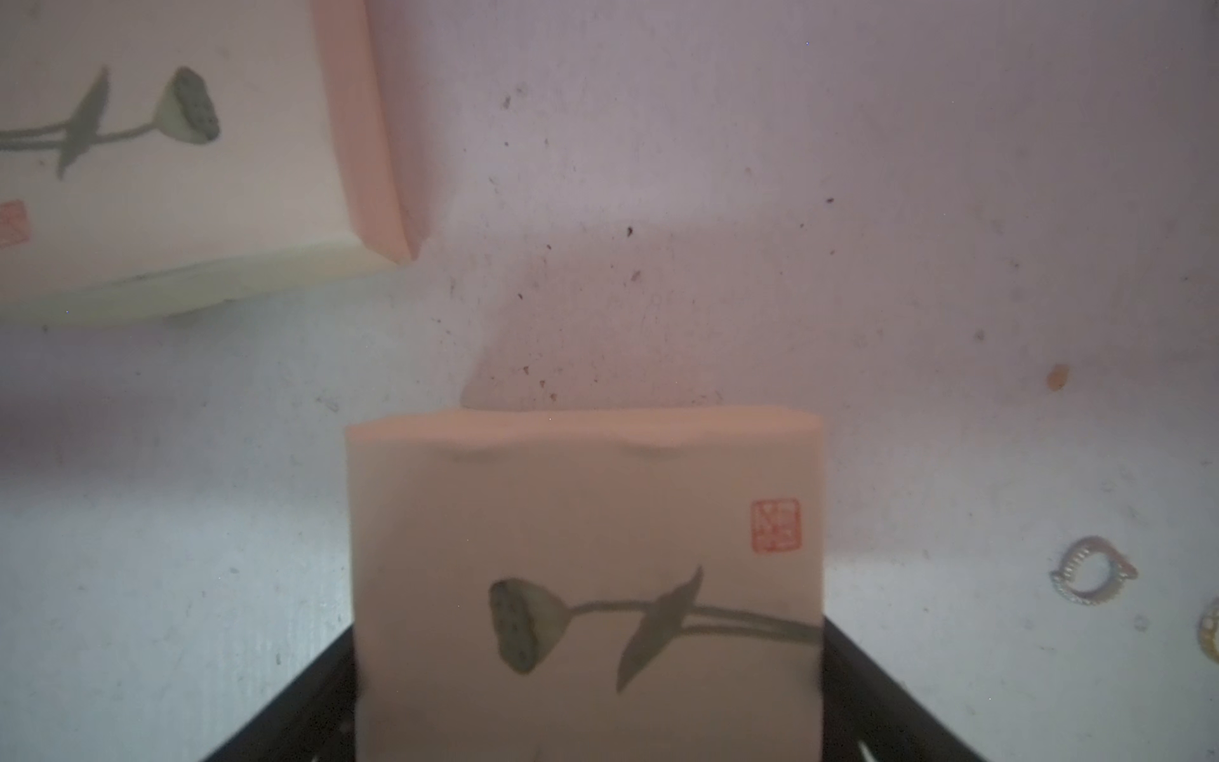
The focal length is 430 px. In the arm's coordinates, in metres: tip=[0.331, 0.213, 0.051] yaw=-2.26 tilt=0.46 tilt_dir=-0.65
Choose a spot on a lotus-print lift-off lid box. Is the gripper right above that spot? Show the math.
Lotus-print lift-off lid box: pixel (197, 181)
Going straight down, the gripper lands at: (594, 624)
Gap right in the image ≈ -0.094 m
Gap up in the image ≈ 0.094 m
Image right, in the arm's axes = (cos(yaw), sin(yaw)) = (cos(-2.26), sin(-2.26)) = (-0.636, -0.772)
Image up, in the arm's axes = (-sin(yaw), cos(yaw)) = (0.772, -0.636)
Move = gap right × image right + gap up × image up = -0.094 × (-0.636, -0.772) + 0.094 × (0.772, -0.636) = (0.132, 0.013) m
Goal = tip + move = (0.331, 0.213) + (0.132, 0.013) = (0.463, 0.226) m
Distance to move = √(0.132² + 0.013²) = 0.133 m
Lined up (within 0.02 m)? 0.133 ≥ 0.02, so no
